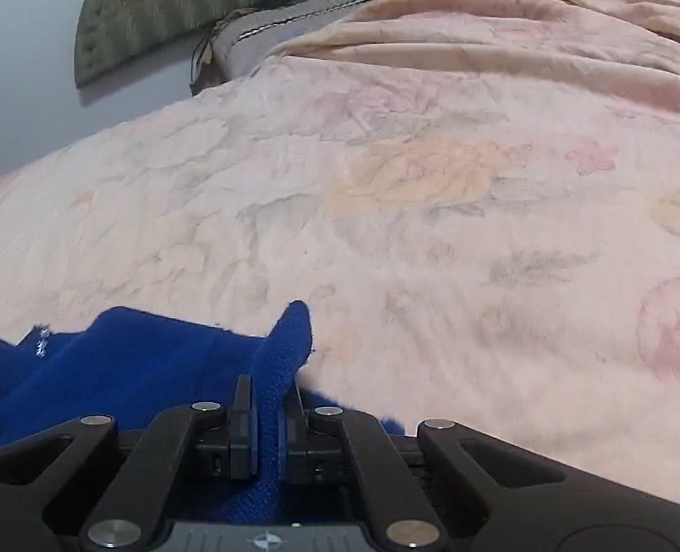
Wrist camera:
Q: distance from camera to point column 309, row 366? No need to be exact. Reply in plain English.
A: In this image, the depth of point column 309, row 366 is roughly 20 cm.
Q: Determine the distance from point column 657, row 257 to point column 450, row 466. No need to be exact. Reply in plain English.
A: The vector from point column 657, row 257 to point column 450, row 466 has a length of 16 cm.
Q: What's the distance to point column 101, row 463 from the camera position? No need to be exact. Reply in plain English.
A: Seen from the camera, point column 101, row 463 lies at a depth of 8 cm.
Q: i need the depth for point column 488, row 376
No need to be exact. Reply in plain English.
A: The z-distance from the camera to point column 488, row 376 is 17 cm.
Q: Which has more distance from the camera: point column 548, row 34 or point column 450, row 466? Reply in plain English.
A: Comparing point column 450, row 466 with point column 548, row 34, the object at greater depth is point column 548, row 34.
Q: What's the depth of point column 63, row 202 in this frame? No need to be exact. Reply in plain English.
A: The camera sees point column 63, row 202 at a depth of 42 cm.
